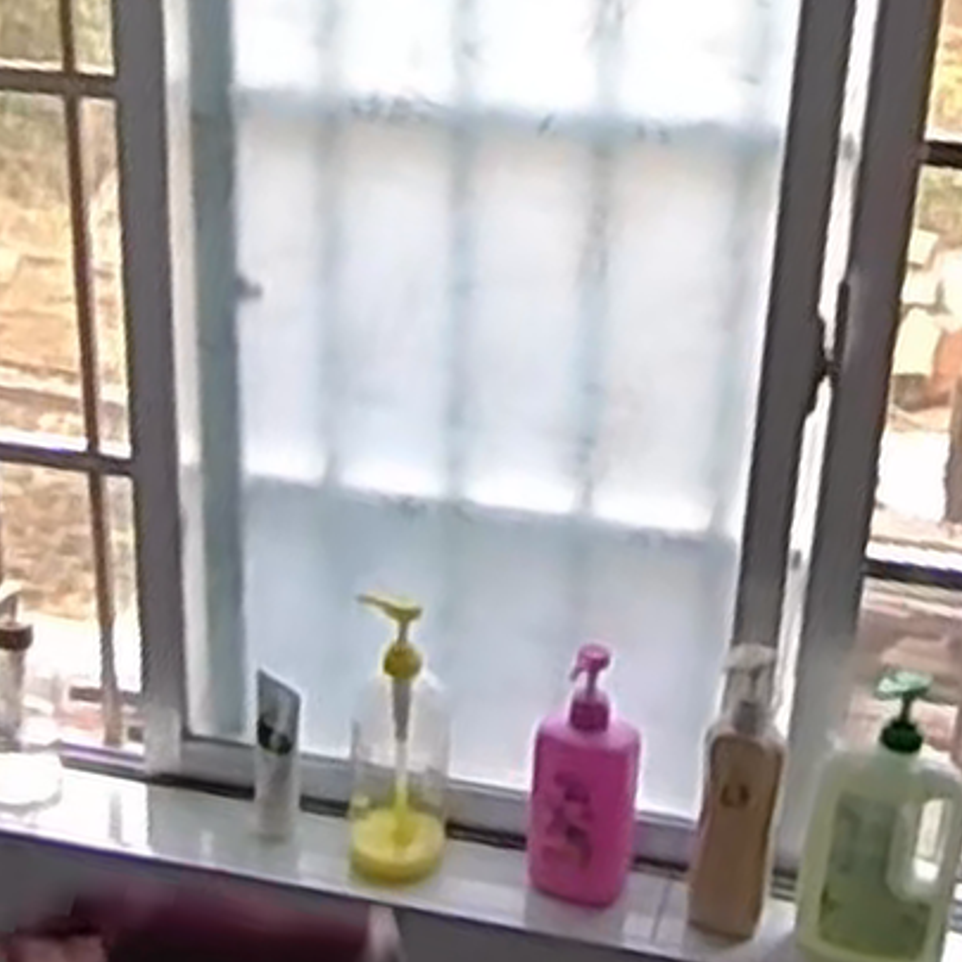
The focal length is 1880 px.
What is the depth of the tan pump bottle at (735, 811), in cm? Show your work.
Edges: (761, 644), (719, 942)
Actual span ≈ 25.8 cm
Span in the image = √((761 - 719)² + (942 - 644)²) = 301 px
Depth = focal length × actual span / span in the image = 1880 × 25.8 / 301 = 161.1 cm
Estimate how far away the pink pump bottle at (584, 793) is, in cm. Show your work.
Edges: (596, 643), (574, 906)
Actual span ≈ 23.1 cm
Span in the image = √((596 - 574)² + (906 - 643)²) = 264 px
Depth = focal length × actual span / span in the image = 1880 × 23.1 / 264 = 164.5 cm
